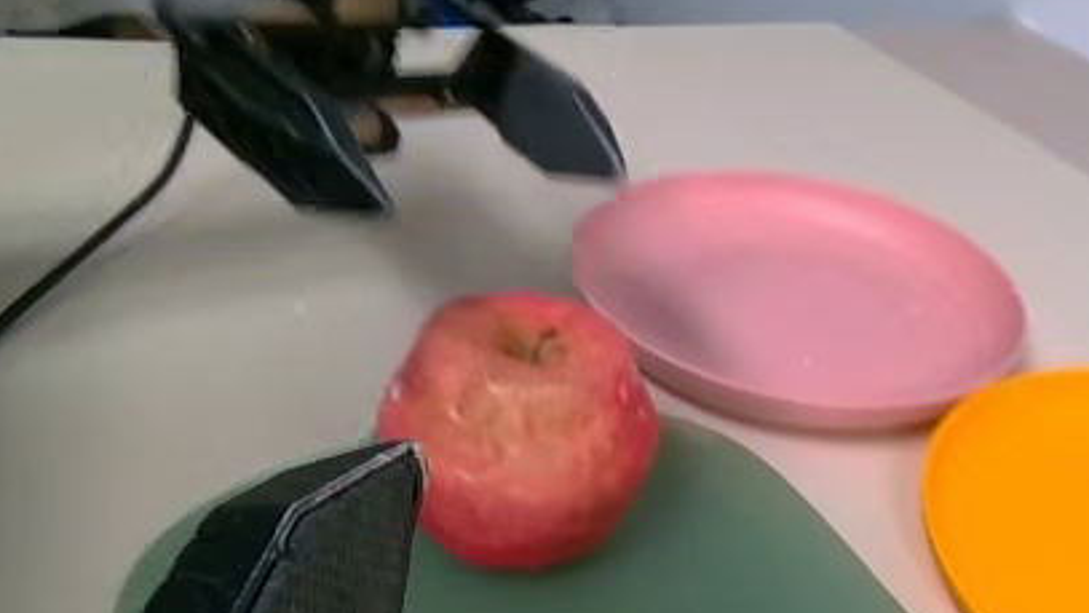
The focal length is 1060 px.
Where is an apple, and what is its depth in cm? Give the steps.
Position in the image: (525, 402)
Edges: (464, 299), (578, 555)
Size in pixels = √((578 - 464)² + (555 - 299)²) = 280 px
Actual size ≈ 8.0 cm
Distance = focal length × actual size / size in pixels = 1060 × 8.0 / 280 = 30.3 cm
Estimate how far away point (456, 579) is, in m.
0.316
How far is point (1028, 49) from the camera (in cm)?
86.9
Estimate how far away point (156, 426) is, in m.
0.352
